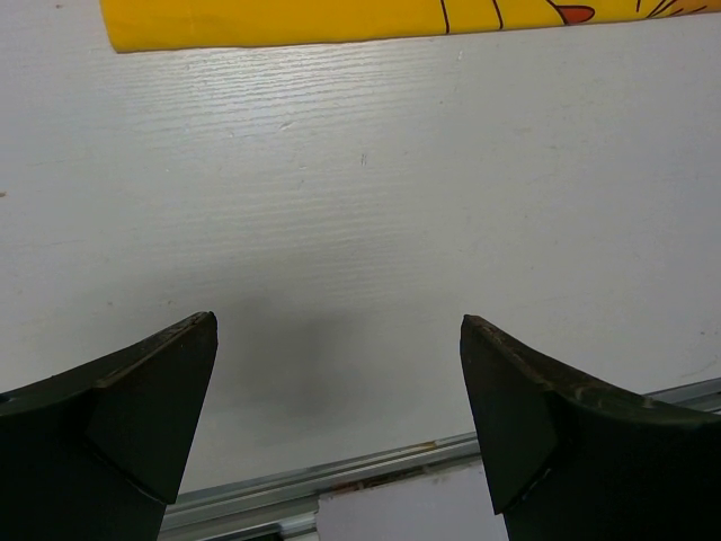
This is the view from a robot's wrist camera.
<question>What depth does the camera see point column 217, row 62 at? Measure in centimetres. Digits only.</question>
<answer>23.7</answer>
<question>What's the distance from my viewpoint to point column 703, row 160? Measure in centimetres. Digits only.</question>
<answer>30.5</answer>
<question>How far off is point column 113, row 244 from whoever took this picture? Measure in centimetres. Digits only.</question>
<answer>25.0</answer>
